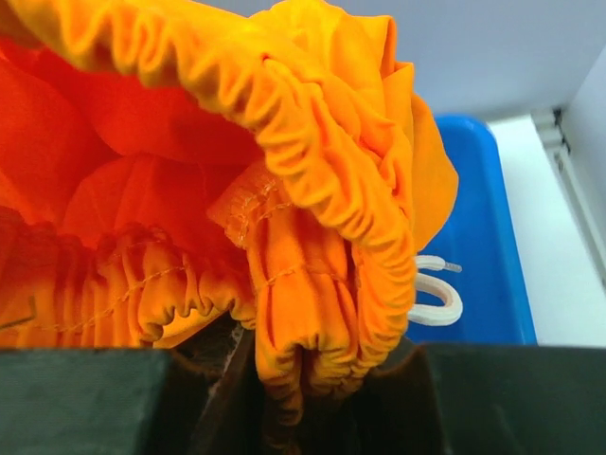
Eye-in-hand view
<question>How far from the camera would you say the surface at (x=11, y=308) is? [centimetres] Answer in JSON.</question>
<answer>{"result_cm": 15.4}</answer>
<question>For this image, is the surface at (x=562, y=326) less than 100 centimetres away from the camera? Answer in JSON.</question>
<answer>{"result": true}</answer>
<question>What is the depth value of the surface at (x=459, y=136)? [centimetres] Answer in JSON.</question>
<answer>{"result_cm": 43.1}</answer>
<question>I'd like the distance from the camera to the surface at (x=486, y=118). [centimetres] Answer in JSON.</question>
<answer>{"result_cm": 56.9}</answer>
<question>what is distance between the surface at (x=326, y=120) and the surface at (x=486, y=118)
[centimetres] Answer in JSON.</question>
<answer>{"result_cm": 57.1}</answer>
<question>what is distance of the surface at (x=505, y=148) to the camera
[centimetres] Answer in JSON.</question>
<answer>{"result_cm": 54.6}</answer>
